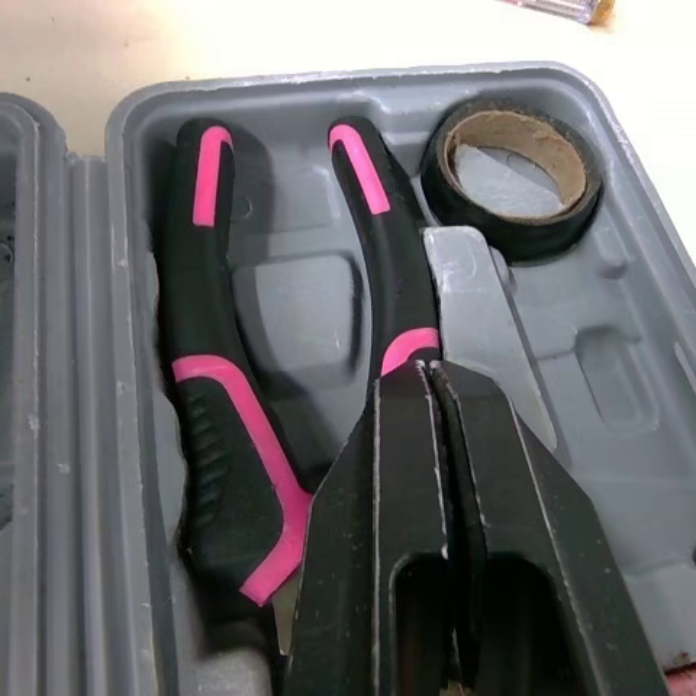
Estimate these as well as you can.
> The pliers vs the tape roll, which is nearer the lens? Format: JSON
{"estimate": "pliers"}
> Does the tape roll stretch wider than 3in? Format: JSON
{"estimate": false}
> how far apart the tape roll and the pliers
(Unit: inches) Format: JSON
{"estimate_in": 3.5}
